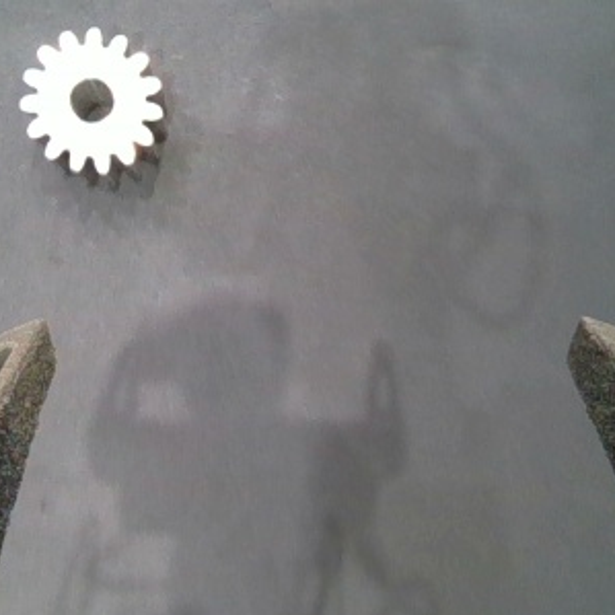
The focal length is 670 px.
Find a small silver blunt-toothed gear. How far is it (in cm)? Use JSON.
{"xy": [91, 105], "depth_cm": 25.6}
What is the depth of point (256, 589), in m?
0.29
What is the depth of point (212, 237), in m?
0.27
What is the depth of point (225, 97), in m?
0.27
